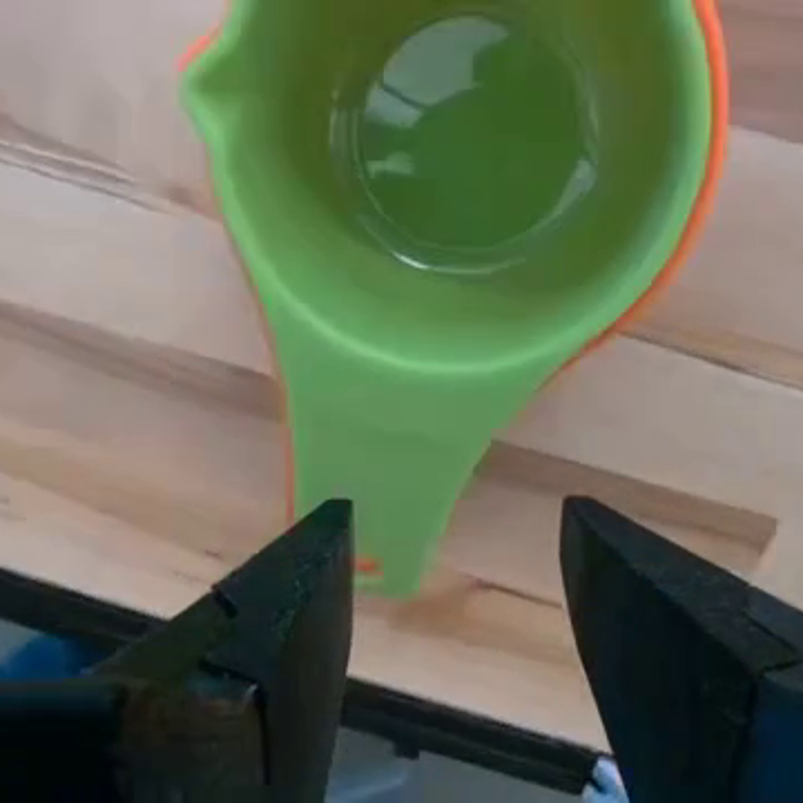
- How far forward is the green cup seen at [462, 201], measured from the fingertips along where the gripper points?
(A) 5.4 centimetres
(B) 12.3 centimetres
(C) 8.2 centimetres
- C
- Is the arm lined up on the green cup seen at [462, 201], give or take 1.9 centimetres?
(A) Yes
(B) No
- B
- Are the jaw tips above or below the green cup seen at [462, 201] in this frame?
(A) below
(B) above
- A
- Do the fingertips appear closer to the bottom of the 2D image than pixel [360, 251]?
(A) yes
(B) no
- A
